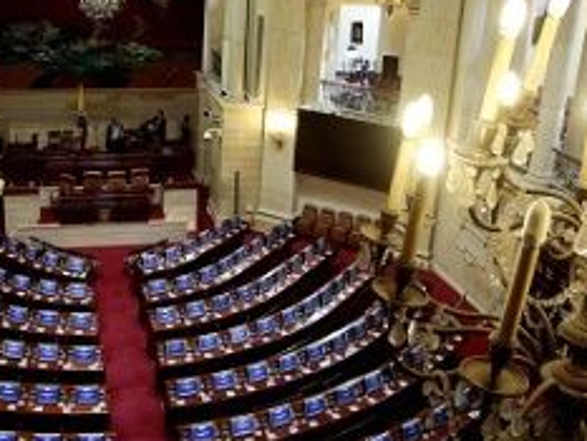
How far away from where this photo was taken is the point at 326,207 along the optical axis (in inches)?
665

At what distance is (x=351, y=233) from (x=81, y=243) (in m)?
5.36

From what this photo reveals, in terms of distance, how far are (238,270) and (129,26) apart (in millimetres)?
8947

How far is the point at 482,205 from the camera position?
15.2ft

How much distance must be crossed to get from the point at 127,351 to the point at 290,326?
2514mm

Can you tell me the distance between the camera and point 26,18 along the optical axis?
18900 mm

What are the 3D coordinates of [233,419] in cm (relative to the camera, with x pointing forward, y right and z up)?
(953, -73, -229)

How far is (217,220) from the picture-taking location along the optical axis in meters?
17.2

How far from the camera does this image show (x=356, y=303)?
12.6 metres

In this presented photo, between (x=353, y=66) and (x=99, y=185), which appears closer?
(x=99, y=185)

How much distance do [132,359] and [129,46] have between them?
33.4 feet

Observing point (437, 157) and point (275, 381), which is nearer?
point (437, 157)

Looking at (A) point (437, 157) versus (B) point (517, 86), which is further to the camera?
(B) point (517, 86)

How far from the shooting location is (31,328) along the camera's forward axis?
1132cm

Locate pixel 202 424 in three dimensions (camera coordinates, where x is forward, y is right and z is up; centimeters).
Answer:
(935, -106, -232)

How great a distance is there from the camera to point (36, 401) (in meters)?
9.54

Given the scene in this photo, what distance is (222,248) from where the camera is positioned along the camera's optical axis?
47.4ft

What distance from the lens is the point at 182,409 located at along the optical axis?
9976 mm

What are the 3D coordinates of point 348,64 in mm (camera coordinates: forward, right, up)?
(19803, 1320, 3850)

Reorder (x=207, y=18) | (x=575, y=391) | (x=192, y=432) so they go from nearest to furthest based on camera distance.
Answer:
(x=575, y=391) < (x=192, y=432) < (x=207, y=18)

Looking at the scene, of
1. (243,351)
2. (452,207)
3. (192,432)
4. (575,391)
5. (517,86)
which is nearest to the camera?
(575,391)

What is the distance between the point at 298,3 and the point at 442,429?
8.57 meters

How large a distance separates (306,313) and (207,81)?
790 cm
